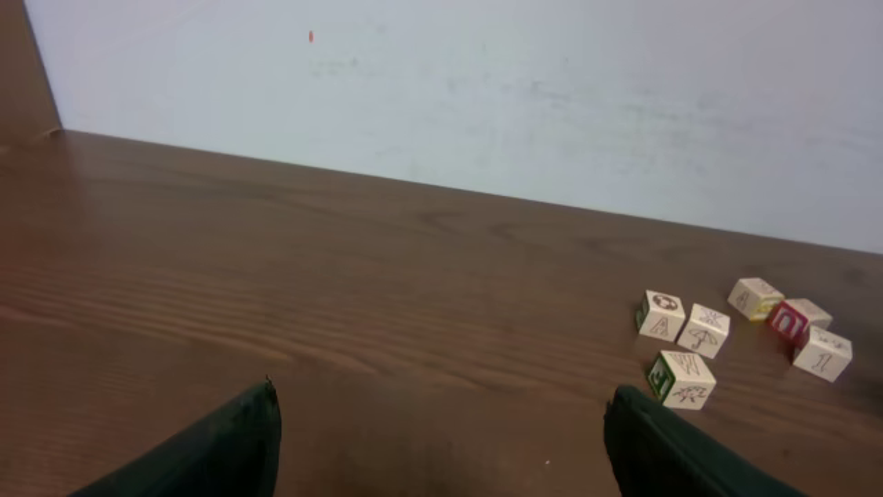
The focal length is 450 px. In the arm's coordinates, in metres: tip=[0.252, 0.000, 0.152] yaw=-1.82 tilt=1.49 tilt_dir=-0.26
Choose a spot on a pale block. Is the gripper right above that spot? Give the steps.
Pale block: at (707, 330)
Where the gripper would land: below the image
Error right in the image ≈ 0.239 m
Error up in the image ≈ 0.219 m
Image right, in the arm's axes = (cos(yaw), sin(yaw)) = (cos(-1.82), sin(-1.82)) = (-0.247, -0.969)
Image up, in the arm's axes = (-sin(yaw), cos(yaw)) = (0.969, -0.247)
Move = error right * image right + error up * image up = 0.239 * (-0.247, -0.969) + 0.219 * (0.969, -0.247) = (0.153, -0.286) m
New position = tip + move = (0.252, 0.000) + (0.153, -0.286) = (0.405, -0.286) m
Length of the move = sqrt(0.153^2 + (-0.286)^2) = 0.324 m
Lined up (within 0.02 m)? 0.324 >= 0.02, so no
